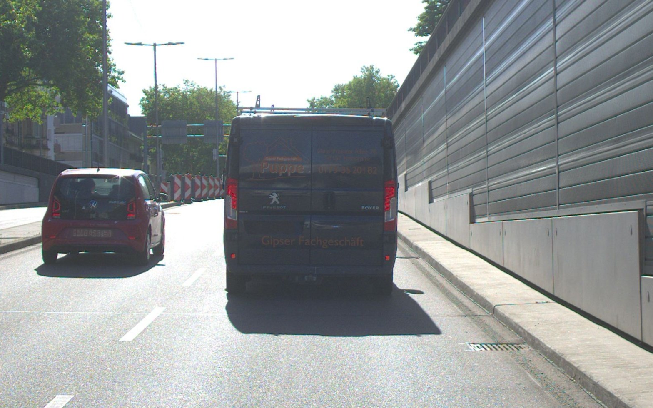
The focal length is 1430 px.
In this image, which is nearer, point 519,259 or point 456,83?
point 519,259

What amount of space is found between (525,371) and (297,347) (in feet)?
7.27

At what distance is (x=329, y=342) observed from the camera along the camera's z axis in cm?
1293

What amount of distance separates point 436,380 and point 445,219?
19.2 metres

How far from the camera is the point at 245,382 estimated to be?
34.0 ft

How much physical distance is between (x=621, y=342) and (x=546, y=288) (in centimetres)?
497

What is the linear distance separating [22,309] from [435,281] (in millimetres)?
6729

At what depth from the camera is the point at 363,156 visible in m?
16.1

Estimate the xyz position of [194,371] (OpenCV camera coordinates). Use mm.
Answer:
(-1006, 1273, 10890)

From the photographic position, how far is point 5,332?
13219 millimetres

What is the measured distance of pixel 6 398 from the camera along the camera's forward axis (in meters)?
9.43

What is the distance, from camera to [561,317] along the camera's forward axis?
1387 centimetres

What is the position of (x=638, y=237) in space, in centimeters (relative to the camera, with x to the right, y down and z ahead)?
(249, 26, 1138)

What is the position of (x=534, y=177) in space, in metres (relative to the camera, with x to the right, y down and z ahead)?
(2.52, -0.32, 17.29)

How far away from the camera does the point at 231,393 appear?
9809 mm

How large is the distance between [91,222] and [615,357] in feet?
37.6

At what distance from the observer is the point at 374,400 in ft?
32.0

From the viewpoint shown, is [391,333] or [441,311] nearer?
[391,333]

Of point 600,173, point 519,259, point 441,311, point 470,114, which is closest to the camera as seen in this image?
point 600,173

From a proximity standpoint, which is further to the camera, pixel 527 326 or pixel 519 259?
pixel 519 259

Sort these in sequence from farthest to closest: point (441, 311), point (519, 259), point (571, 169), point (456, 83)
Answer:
point (456, 83)
point (519, 259)
point (441, 311)
point (571, 169)

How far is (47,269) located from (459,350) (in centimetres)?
997

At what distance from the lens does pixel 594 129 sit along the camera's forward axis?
13400mm
